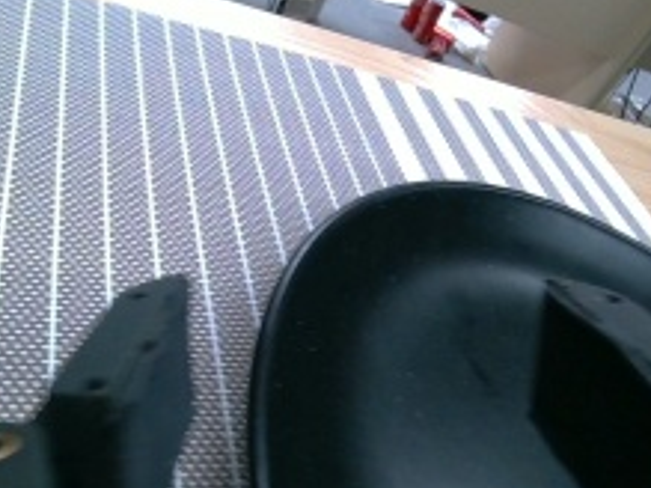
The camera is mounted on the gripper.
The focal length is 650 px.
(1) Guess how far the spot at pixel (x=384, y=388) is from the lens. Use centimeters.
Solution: 15.6 cm
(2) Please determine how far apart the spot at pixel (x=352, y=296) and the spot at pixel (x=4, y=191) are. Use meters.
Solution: 0.094 m
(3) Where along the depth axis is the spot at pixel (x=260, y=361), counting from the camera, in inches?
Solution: 4.9 in
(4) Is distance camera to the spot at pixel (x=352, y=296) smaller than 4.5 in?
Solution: nope
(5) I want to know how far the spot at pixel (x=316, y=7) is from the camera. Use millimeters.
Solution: 2022 mm
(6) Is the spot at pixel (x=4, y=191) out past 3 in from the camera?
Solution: yep
